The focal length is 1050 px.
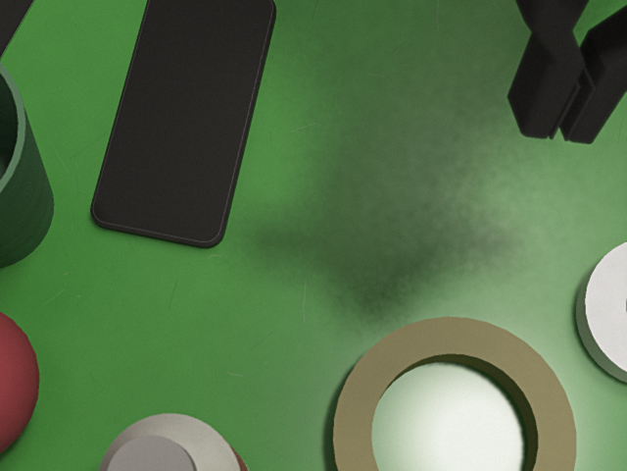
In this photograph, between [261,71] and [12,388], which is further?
[261,71]

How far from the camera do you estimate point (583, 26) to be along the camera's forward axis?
0.561 metres

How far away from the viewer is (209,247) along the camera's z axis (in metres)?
0.525

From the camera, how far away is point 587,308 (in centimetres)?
50.0

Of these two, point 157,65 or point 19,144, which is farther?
point 157,65

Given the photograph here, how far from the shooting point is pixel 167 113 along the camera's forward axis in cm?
53.9

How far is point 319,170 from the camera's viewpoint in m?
0.539

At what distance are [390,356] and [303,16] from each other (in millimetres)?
194

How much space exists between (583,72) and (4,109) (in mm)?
288

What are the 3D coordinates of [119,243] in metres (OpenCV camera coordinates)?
(-0.098, 0.004, 0.529)

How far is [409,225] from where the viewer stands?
53.1 centimetres

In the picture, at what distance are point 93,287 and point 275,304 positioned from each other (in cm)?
9.1

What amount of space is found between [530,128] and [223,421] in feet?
0.856

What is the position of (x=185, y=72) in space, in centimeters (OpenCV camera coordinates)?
(-6.6, -8.5, 54.5)

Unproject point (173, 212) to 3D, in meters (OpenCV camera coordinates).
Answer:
(-0.070, -0.012, 0.524)

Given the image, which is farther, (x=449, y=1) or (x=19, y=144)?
(x=449, y=1)

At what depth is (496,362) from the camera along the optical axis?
488 mm

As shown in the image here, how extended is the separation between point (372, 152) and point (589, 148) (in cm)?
11.2

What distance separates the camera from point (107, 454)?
39.8 centimetres

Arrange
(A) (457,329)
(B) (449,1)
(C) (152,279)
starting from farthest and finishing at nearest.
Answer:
1. (B) (449,1)
2. (C) (152,279)
3. (A) (457,329)

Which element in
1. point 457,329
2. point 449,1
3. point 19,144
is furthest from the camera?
point 449,1

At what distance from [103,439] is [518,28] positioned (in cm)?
30.1

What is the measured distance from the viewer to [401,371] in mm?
487
